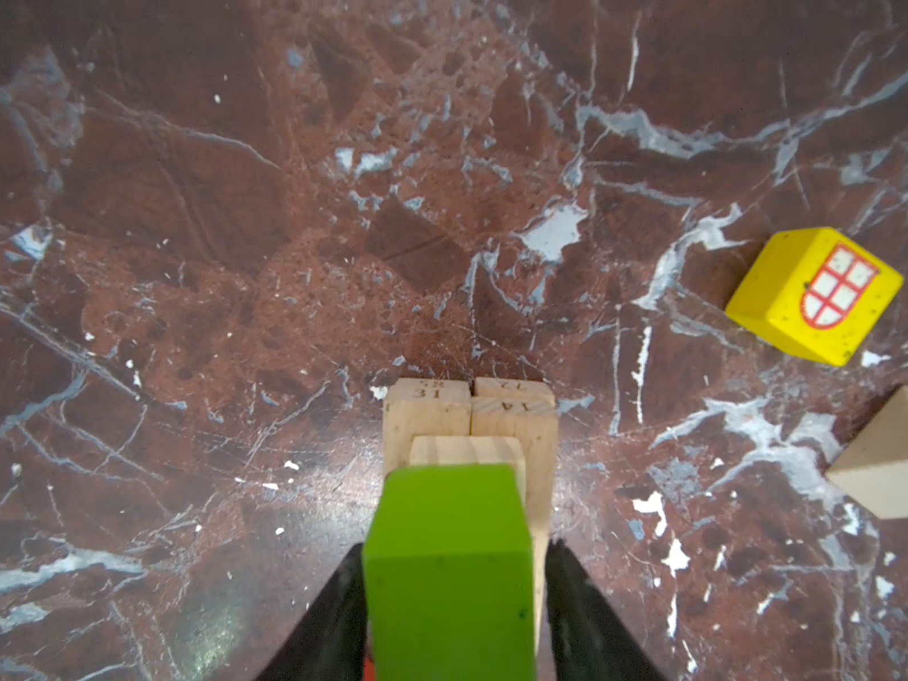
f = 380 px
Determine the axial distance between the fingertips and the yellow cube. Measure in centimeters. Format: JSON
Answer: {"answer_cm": 4.2}
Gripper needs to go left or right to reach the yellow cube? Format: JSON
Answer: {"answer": "right"}
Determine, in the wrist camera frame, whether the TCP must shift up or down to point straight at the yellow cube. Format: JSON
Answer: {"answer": "up"}
